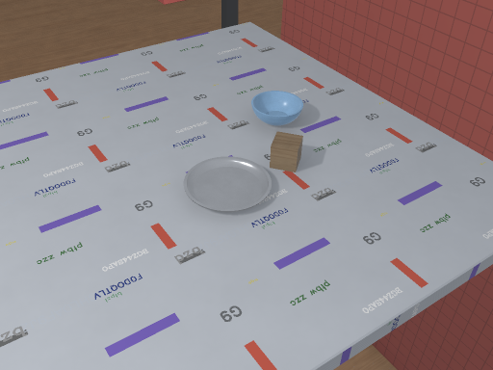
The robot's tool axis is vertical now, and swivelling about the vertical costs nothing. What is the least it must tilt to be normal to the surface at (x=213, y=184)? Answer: 0 degrees
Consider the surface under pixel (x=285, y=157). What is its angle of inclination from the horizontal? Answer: 90 degrees
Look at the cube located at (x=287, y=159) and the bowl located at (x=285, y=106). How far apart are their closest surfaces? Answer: 0.059 meters
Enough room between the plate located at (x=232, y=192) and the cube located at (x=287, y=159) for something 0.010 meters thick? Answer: yep
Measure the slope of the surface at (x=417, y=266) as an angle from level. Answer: 0 degrees
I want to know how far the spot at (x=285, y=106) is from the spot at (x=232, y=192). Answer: 0.256 meters
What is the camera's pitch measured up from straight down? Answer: 51 degrees
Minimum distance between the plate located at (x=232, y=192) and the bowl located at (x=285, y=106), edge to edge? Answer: 0.106 meters
